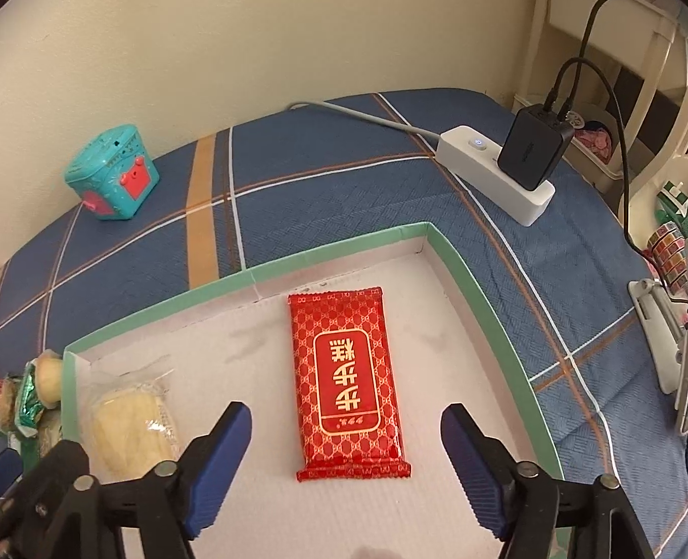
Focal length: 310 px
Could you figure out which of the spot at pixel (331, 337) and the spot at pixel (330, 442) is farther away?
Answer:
spot at pixel (331, 337)
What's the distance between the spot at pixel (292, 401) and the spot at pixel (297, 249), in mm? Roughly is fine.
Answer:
110
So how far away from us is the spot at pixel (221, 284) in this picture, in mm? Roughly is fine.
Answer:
185
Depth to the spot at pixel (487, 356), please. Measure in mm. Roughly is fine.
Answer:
172
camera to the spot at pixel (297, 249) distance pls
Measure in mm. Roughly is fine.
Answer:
227
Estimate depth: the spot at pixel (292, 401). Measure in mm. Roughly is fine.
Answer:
168
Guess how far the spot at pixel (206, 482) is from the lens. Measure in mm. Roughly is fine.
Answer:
63
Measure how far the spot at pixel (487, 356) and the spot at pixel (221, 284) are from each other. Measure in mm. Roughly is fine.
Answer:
171
